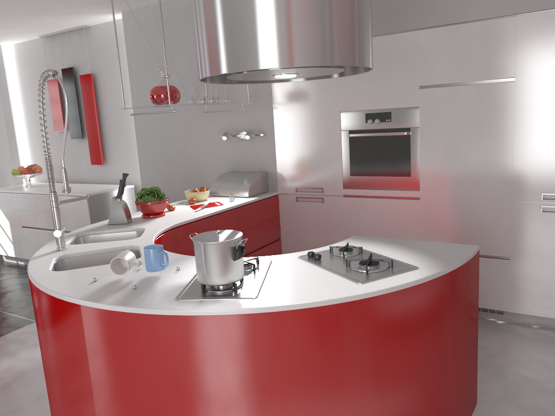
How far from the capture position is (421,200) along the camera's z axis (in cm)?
347

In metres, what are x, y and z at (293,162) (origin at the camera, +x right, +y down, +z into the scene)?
(0.13, -0.37, 3.96)

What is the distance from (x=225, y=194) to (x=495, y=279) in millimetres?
2136

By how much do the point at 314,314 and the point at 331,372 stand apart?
23cm

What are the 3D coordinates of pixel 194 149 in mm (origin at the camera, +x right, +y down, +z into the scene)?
(-772, -549, 4487)

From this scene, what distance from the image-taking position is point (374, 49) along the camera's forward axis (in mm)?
3443

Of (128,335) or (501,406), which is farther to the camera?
(501,406)

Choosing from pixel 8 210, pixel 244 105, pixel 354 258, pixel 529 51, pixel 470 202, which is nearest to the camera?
pixel 354 258

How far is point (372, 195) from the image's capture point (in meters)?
3.66

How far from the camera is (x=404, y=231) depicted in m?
3.58

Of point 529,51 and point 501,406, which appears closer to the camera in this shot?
point 501,406

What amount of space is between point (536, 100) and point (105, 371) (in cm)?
284

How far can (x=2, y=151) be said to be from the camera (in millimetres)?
6155

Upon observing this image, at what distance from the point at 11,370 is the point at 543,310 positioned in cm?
350

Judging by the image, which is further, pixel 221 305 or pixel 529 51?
pixel 529 51

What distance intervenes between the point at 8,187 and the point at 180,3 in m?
3.23

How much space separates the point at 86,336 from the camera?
5.94 feet

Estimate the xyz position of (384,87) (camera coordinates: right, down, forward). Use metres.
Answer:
(0.77, -0.87, 3.46)

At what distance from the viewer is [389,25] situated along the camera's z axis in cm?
335

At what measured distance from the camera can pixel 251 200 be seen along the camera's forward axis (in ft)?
12.4

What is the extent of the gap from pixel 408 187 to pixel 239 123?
1.56 metres

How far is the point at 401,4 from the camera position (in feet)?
10.8

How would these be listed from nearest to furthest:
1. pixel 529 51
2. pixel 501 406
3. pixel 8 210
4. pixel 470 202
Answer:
pixel 501 406
pixel 529 51
pixel 470 202
pixel 8 210
